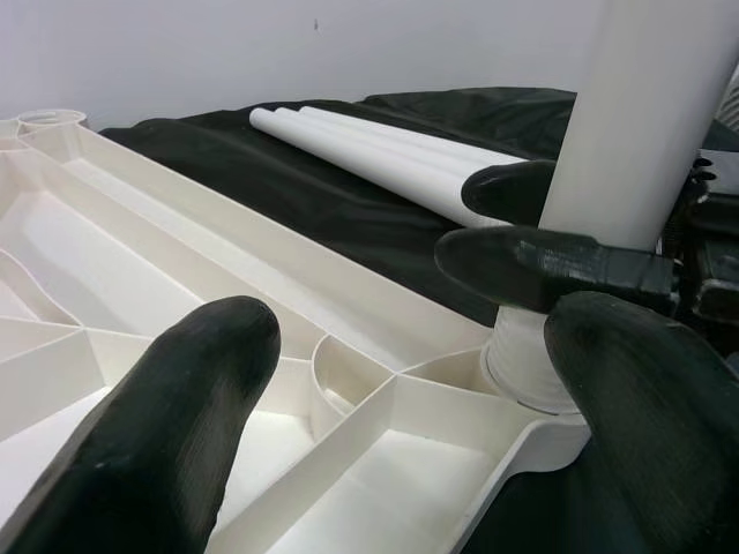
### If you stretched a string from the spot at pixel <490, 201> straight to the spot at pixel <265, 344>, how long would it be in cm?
13.5

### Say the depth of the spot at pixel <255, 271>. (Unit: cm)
28.9

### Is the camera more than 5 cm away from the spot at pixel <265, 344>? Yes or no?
yes

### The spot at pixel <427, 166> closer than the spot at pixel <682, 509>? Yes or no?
no

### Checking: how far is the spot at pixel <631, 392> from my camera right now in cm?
7.3

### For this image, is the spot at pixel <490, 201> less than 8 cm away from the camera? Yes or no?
no

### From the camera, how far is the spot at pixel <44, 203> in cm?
33.1

